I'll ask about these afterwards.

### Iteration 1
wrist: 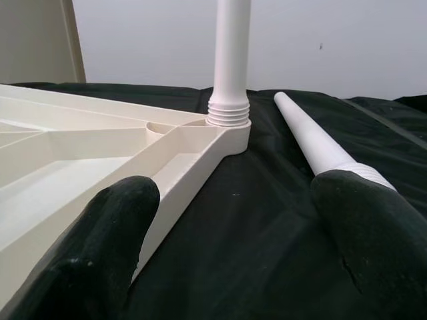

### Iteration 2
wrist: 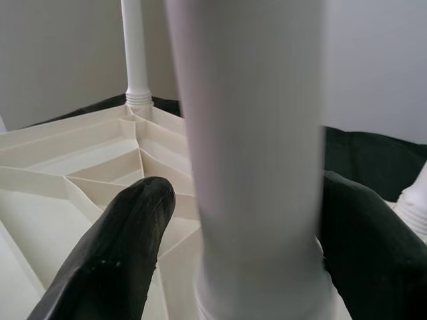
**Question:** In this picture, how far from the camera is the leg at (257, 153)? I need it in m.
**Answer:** 0.064

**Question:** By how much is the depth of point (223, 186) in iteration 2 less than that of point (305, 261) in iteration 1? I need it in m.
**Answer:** 0.085

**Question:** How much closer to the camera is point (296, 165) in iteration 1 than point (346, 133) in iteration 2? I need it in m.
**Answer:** 0.261

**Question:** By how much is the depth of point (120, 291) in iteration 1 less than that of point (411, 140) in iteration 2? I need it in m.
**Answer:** 0.422

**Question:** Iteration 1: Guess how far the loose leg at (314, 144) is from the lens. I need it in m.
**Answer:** 0.274

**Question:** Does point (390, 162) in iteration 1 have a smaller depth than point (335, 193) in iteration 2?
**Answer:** No.

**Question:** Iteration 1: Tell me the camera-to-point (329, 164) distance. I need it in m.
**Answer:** 0.228

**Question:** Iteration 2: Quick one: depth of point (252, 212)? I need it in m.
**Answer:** 0.070

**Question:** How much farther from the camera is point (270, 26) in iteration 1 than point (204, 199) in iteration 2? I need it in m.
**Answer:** 0.469

